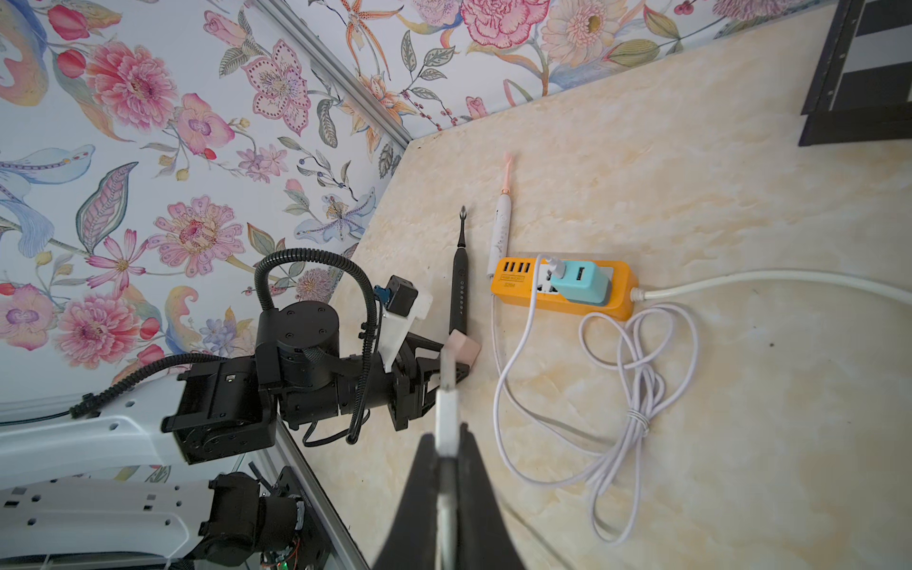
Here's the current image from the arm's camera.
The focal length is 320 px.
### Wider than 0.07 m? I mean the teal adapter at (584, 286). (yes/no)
no

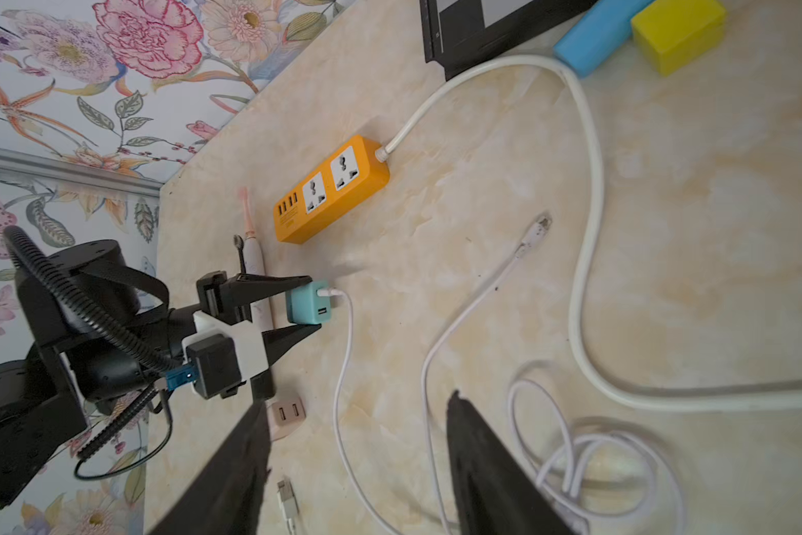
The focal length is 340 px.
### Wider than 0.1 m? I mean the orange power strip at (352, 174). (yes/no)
no

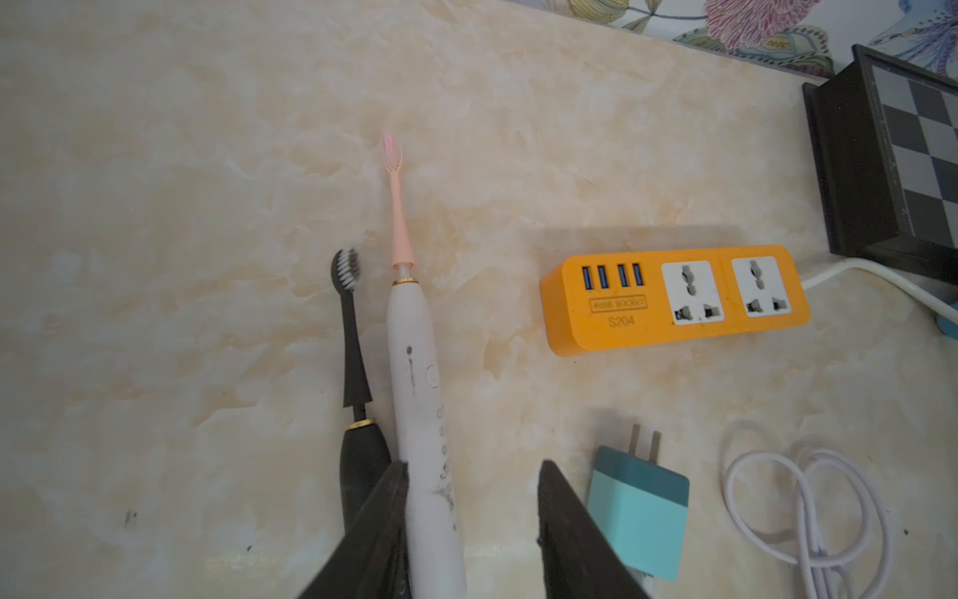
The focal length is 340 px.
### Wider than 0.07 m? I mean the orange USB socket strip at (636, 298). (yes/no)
no

